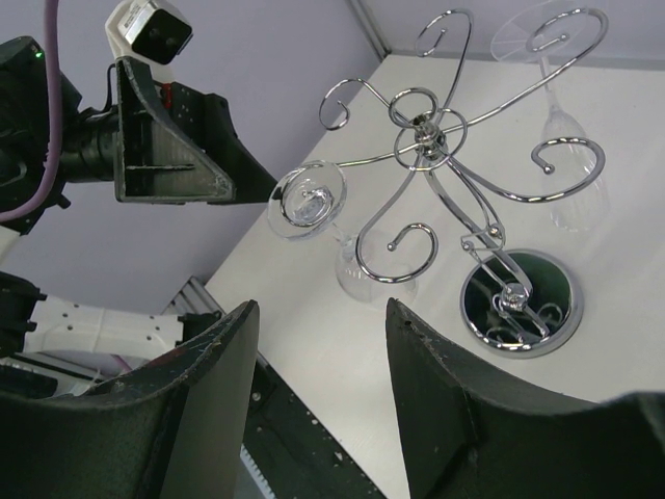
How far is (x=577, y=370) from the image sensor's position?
17.94 inches

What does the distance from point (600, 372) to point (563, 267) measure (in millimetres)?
130

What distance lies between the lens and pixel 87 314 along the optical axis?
55.6 centimetres

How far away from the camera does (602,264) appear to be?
497 mm

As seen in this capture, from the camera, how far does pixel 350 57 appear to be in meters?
0.981

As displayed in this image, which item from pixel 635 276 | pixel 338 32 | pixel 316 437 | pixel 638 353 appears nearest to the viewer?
pixel 638 353

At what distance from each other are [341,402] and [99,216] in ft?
1.899

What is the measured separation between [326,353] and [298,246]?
0.803 feet

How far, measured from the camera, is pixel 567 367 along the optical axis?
0.462 metres

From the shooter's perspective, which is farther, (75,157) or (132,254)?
(132,254)

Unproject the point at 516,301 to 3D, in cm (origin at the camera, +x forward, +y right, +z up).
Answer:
(50.4, 22.9, -6.1)

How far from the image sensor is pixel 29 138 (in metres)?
0.314

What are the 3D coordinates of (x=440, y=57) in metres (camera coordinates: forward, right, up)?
(0.867, 0.230, 0.418)

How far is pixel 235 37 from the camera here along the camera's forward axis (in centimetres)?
80.5

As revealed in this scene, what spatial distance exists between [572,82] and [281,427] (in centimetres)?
71.8

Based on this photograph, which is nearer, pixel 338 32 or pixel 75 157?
pixel 75 157

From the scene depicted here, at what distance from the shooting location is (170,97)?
319mm

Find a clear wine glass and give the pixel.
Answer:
(313,203)
